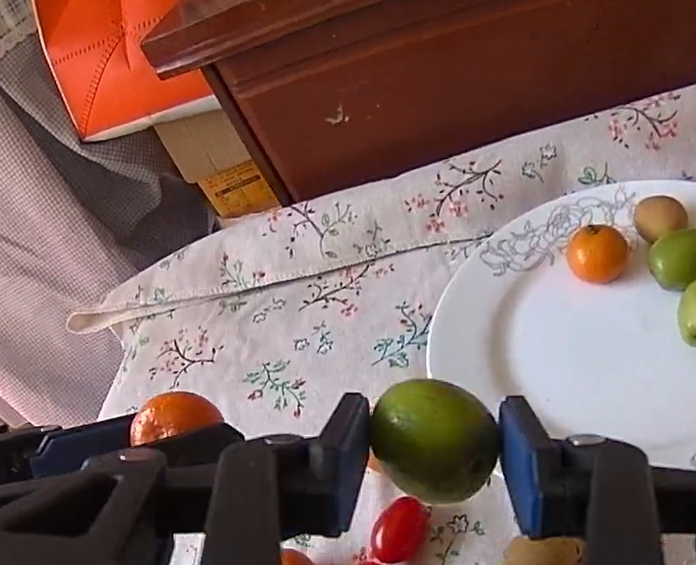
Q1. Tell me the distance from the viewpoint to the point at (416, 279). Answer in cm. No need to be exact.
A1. Approximately 39 cm

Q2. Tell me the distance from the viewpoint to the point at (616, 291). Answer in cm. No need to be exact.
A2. Approximately 31 cm

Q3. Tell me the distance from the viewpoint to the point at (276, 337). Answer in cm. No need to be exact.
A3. Approximately 41 cm

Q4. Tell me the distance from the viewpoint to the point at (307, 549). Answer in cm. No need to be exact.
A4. Approximately 29 cm

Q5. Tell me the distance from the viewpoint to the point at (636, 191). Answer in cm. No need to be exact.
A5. Approximately 35 cm

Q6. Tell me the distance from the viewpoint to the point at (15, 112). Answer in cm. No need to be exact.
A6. Approximately 54 cm

